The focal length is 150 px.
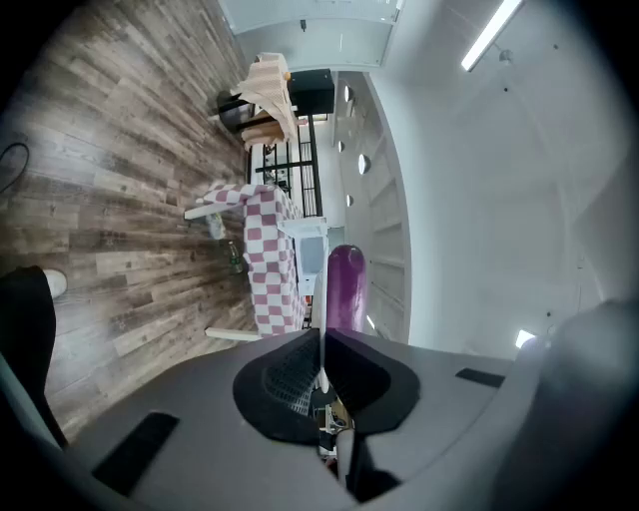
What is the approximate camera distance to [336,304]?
137 mm

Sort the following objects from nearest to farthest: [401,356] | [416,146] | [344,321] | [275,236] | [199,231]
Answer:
[401,356] → [344,321] → [275,236] → [199,231] → [416,146]

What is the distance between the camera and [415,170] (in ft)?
5.959

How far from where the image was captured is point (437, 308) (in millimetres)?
1922

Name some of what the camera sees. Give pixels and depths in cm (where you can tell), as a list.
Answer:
- plate (320, 290)
- eggplant (345, 288): 13.8 cm

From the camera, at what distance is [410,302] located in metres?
1.944

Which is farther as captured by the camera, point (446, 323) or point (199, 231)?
point (446, 323)

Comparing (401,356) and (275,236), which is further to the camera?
(275,236)

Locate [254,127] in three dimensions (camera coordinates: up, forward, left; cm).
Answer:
(170.7, 155.9, 87.9)

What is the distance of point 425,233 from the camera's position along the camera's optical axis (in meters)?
1.867

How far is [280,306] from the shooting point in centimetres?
85.2

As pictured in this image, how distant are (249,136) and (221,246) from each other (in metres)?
1.555

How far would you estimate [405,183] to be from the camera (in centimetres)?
183.1

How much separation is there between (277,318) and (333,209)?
19.514 ft

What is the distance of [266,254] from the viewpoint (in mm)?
818

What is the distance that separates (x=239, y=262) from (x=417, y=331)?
2.704m

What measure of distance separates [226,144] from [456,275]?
11.818ft

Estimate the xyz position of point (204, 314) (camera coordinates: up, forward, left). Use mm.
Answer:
(-478, 976, 918)
